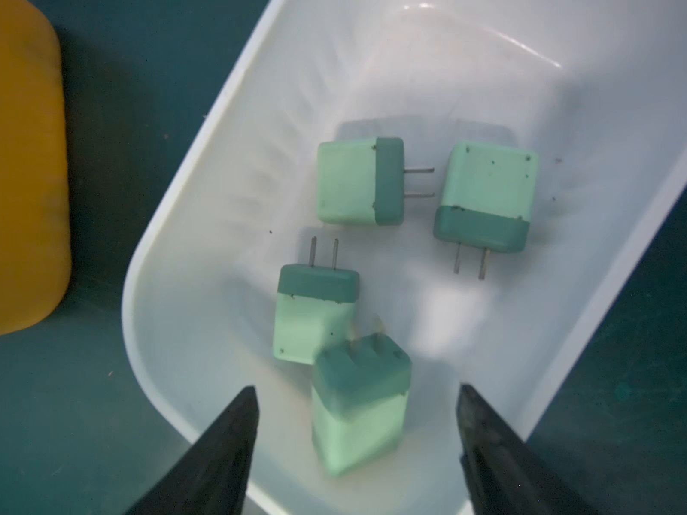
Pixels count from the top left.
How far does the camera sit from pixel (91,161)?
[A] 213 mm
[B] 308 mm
[A] 213 mm
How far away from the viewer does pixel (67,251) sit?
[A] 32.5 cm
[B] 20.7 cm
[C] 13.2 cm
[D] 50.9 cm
[B] 20.7 cm
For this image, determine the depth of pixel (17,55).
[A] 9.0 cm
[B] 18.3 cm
[B] 18.3 cm
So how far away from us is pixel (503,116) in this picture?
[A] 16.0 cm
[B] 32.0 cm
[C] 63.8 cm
[A] 16.0 cm
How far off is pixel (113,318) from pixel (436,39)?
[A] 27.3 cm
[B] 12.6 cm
[A] 27.3 cm
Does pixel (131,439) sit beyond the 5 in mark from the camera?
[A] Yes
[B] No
[A] Yes
